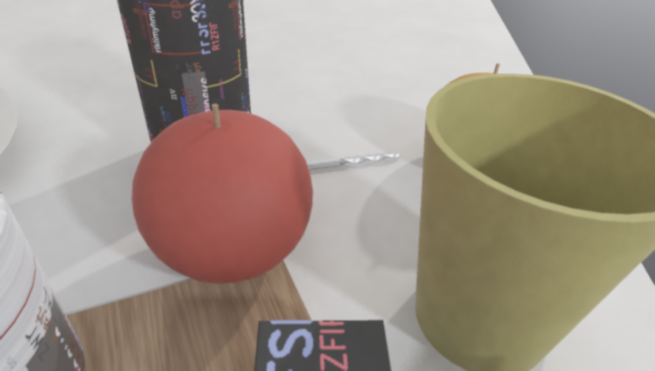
Question: Which of the spot at pixel (x=205, y=294) and the spot at pixel (x=649, y=98) is at the front, depth-wise?
[a] the spot at pixel (x=649, y=98) [b] the spot at pixel (x=205, y=294)
Answer: [b] the spot at pixel (x=205, y=294)

Question: Work out how far the spot at pixel (x=38, y=11) is from the spot at pixel (x=218, y=54).
[a] 4.3 inches [b] 8.3 inches [c] 30.4 inches [d] 15.8 inches
Answer: [d] 15.8 inches

Question: Guess how far the cup seen at (x=516, y=244) is from the lens.
[a] 5.4 inches [b] 2.5 inches
Answer: [a] 5.4 inches

Question: Checking: how far is the spot at pixel (x=652, y=255) from my camera right now?
[a] 26.8 inches [b] 12.3 inches [c] 58.4 inches [d] 5.6 inches
Answer: [c] 58.4 inches

Question: What's the camera depth reading for the spot at pixel (x=38, y=11)?
[a] 32.0 inches [b] 20.3 inches [c] 50.4 inches [d] 12.9 inches
Answer: [b] 20.3 inches

Question: What's the depth of the spot at pixel (x=289, y=314) in this frame?
[a] 4.3 inches [b] 8.5 inches
Answer: [b] 8.5 inches

Question: The spot at pixel (x=218, y=54) — depth?
[a] 6.1 inches [b] 9.6 inches [c] 3.8 inches
Answer: [b] 9.6 inches

